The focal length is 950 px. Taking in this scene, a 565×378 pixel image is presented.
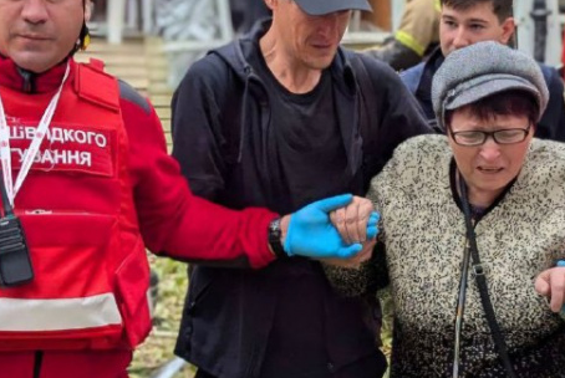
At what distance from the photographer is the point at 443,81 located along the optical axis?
2.48 meters

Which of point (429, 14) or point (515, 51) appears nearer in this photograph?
point (515, 51)

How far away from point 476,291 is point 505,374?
22 cm

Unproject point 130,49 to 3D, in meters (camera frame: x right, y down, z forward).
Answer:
(-1.86, -1.71, 11.45)

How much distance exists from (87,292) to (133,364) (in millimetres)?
3906

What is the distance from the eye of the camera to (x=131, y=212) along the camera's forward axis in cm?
241

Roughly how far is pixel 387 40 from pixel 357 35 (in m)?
6.05

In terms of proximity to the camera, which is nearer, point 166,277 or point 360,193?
point 360,193

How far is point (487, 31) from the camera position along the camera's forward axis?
3761mm

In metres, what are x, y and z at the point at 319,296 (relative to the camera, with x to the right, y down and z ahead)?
(0.11, 0.32, 2.82)

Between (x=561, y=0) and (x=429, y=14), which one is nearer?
(x=429, y=14)

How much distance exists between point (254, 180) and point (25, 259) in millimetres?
833

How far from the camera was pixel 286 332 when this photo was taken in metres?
2.80

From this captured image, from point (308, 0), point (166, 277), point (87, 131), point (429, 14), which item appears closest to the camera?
point (87, 131)

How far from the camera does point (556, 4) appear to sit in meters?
6.05

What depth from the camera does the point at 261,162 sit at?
8.99ft

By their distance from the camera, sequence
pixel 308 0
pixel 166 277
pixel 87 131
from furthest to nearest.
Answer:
pixel 166 277 > pixel 308 0 > pixel 87 131

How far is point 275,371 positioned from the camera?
2.80 meters

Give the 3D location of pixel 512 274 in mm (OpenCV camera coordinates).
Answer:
(566, 210, 2404)

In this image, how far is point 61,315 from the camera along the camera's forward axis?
85.0 inches

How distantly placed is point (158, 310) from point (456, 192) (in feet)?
15.3

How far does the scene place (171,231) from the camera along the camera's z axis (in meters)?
2.59

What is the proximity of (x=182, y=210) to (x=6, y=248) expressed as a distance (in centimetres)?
61
